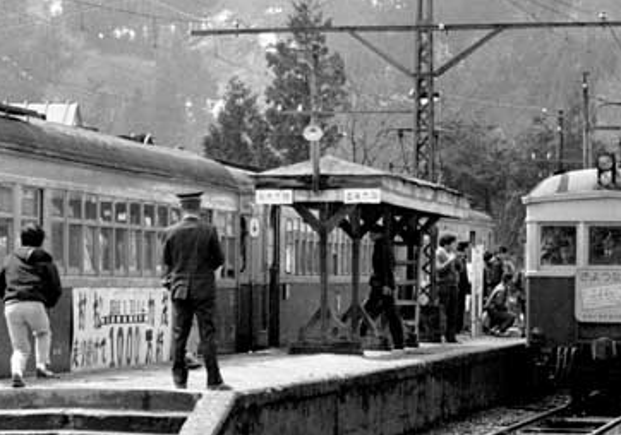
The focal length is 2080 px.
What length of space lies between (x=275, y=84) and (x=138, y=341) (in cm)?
5661

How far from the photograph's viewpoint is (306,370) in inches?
757

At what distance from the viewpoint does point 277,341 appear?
2631 cm

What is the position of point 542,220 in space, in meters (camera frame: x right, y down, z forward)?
(2.80, 0.03, 25.22)

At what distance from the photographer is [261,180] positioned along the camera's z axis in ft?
76.4

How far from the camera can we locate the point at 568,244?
82.3 ft

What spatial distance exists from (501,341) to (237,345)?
24.4ft

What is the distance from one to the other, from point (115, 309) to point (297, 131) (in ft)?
171

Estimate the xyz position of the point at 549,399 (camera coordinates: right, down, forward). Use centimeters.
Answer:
(329, 252, 2875)

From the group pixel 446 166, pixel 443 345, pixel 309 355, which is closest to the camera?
pixel 309 355

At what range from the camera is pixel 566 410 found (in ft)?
83.8

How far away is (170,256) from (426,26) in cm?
1604

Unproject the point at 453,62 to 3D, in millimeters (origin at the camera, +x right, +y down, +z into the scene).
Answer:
(2186, -2370, 32035)

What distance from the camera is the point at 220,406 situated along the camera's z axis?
14.8 m

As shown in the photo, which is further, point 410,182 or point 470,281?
point 470,281

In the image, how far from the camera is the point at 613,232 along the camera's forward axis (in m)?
24.9

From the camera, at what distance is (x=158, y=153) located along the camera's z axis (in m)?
21.7

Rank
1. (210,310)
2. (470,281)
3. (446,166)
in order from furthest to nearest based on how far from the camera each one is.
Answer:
(446,166) > (470,281) > (210,310)

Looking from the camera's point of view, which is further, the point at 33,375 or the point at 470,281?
the point at 470,281

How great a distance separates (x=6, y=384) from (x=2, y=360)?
5.08 ft

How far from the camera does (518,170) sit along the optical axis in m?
63.8

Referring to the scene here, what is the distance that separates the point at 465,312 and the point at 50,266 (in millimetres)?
20735

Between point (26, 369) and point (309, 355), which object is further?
point (309, 355)
